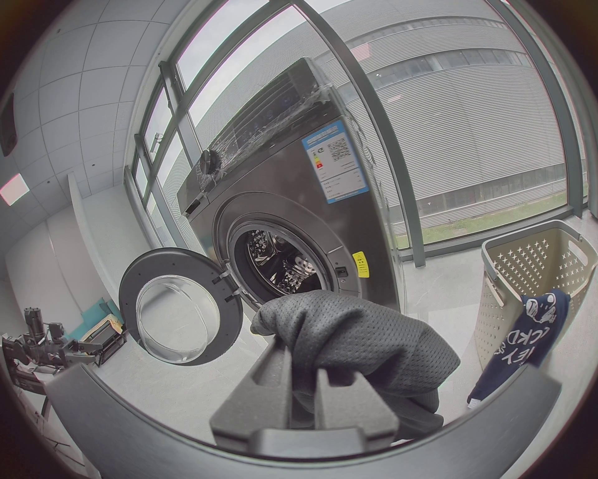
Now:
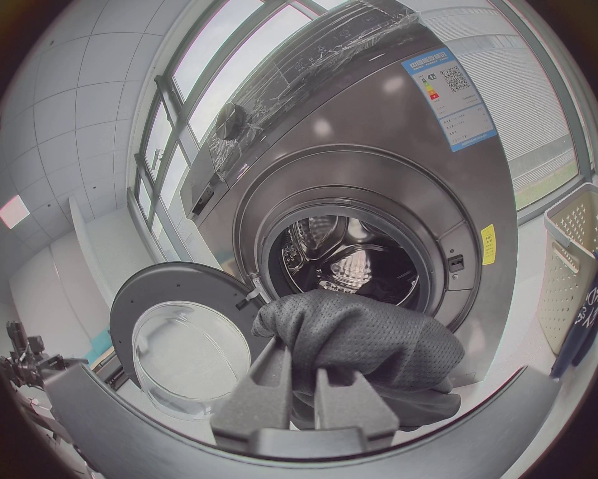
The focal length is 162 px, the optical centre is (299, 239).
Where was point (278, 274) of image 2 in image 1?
[243, 263]
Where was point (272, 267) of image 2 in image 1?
[239, 257]
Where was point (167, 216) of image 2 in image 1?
[162, 195]
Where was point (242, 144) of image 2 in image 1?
[215, 178]
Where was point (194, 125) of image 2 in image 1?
[193, 114]
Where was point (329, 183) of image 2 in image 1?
[264, 212]
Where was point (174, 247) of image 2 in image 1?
[166, 224]
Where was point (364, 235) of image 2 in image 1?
hidden
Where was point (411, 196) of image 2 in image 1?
[308, 227]
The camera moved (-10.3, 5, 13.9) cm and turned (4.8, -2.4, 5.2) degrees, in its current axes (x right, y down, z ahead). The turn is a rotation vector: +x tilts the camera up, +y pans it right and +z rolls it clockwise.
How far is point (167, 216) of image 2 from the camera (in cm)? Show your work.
Match in image 1: (162, 195)
Lens distortion: too large to triangulate
Depth by eye: about 217.6 cm
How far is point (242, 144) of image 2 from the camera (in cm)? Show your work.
Match in image 1: (215, 178)
Lens distortion: too large to triangulate
Depth by eye: about 21.4 cm
